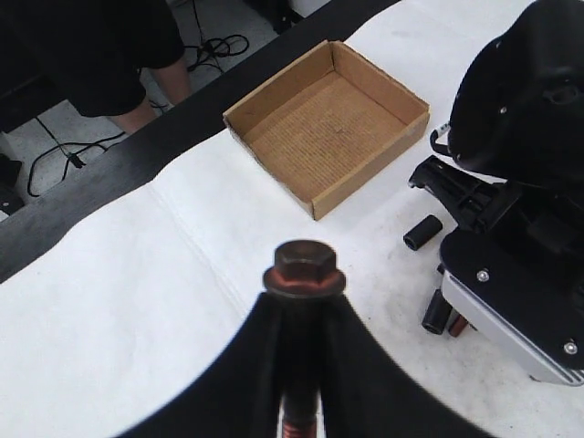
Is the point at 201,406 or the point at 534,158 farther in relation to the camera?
the point at 534,158

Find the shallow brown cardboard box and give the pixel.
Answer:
(328, 129)

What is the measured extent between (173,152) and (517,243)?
1.264ft

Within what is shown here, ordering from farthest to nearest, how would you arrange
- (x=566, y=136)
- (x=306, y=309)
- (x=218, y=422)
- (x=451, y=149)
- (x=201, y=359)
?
1. (x=201, y=359)
2. (x=451, y=149)
3. (x=566, y=136)
4. (x=306, y=309)
5. (x=218, y=422)

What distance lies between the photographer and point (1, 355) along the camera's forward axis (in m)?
0.428

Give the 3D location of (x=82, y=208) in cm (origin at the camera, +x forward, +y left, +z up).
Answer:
(50.1, 23.2, -1.0)

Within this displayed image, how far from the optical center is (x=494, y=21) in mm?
542

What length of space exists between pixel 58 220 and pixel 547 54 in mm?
487

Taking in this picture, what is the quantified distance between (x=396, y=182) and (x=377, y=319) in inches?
5.55

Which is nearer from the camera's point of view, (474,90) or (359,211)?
(474,90)

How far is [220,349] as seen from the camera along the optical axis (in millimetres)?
399

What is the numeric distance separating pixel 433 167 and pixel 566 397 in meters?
0.208

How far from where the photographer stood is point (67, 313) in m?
0.438

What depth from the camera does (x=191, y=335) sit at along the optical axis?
1.343 feet

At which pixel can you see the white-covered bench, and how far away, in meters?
(183,274), 0.440 meters

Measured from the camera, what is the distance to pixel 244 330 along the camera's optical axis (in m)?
0.094

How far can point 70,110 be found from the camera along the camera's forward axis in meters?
1.569

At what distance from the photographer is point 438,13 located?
1.846ft

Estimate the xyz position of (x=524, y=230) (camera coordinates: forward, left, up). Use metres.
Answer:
(0.242, -0.123, -0.016)
